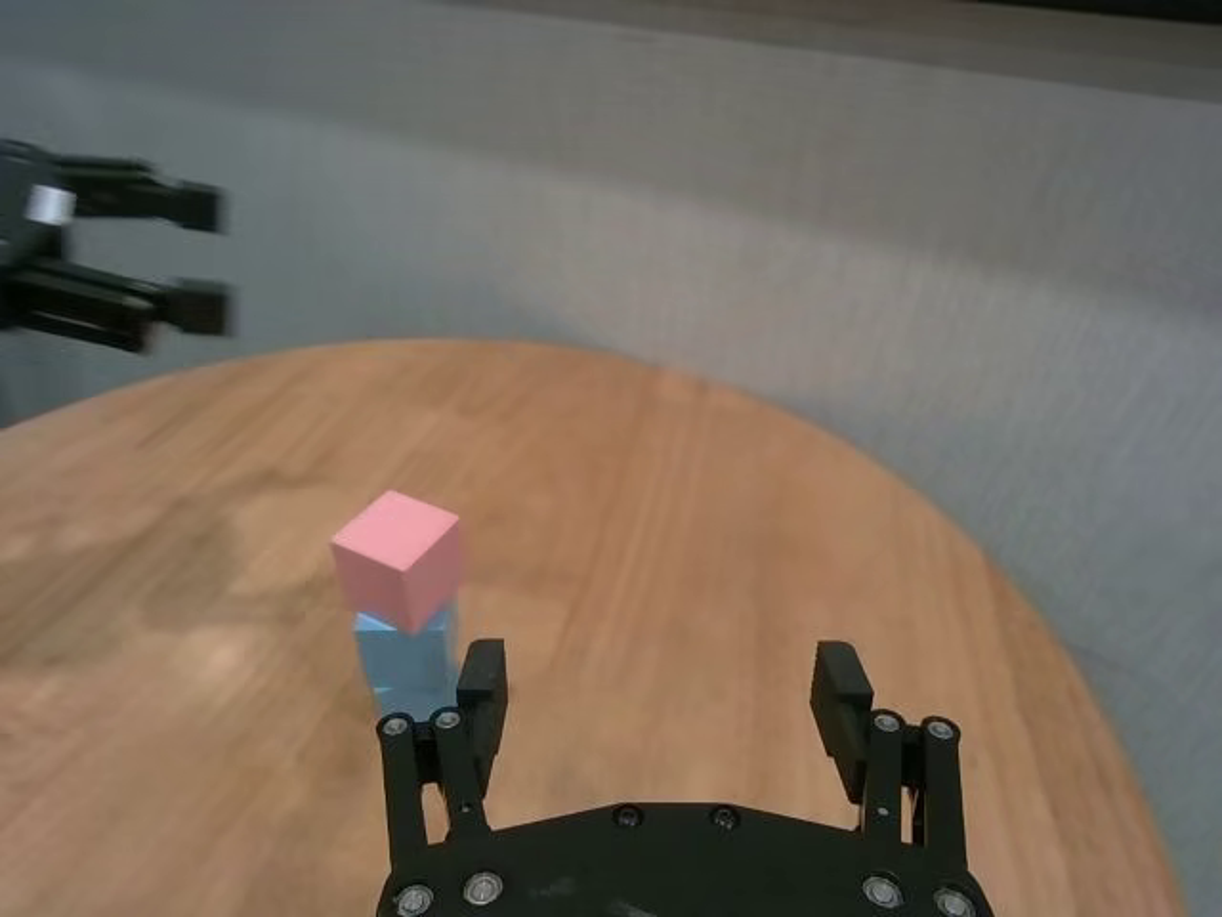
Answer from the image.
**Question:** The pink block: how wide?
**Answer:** My estimate is 4.4 cm.

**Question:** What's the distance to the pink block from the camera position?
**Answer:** I'd say 23.2 cm.

